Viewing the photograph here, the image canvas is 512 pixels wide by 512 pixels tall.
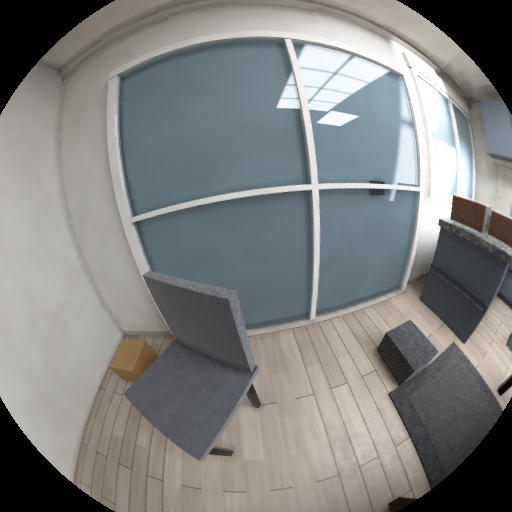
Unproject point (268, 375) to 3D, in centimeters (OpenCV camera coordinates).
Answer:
(7.9, 75.9, 93.9)

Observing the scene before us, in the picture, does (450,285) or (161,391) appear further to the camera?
(450,285)

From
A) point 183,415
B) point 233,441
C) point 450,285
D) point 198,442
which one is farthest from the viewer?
point 450,285

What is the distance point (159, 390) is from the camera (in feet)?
1.588

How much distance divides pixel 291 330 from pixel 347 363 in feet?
1.665

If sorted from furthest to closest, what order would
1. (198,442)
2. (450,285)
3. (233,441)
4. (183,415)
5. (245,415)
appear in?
(450,285) → (245,415) → (233,441) → (183,415) → (198,442)

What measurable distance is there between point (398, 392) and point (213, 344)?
1.107m

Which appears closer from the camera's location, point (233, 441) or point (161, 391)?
point (161, 391)

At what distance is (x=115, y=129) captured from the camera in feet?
1.955

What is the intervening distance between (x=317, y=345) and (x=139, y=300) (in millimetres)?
1387

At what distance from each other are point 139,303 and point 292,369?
4.050 feet

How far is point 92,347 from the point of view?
0.838 m

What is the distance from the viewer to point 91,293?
39.47 inches

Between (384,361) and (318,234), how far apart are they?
0.981m

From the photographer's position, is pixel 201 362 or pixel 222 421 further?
pixel 201 362

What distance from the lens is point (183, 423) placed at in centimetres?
36.9

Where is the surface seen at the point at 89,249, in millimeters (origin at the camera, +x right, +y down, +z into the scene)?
(-1285, -50, 927)

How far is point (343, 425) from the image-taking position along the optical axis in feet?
1.750

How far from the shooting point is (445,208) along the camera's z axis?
3.501ft

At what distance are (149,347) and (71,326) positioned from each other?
669 millimetres

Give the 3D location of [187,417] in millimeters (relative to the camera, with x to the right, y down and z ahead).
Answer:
(-237, 560, 393)

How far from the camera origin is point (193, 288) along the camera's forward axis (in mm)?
470

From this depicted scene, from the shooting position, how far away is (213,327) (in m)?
0.508
